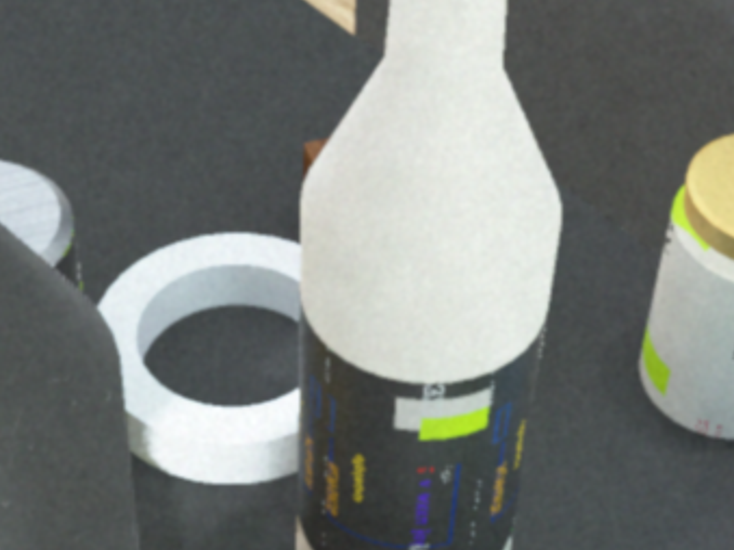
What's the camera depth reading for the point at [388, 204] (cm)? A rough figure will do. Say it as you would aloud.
Forty-nine centimetres.

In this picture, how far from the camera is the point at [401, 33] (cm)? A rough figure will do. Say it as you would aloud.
Forty-seven centimetres.

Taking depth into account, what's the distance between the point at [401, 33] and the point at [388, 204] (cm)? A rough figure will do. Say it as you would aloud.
Five centimetres.

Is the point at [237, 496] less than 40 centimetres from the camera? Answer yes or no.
No.

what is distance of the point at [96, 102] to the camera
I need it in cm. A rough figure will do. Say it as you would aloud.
Eighty-four centimetres.

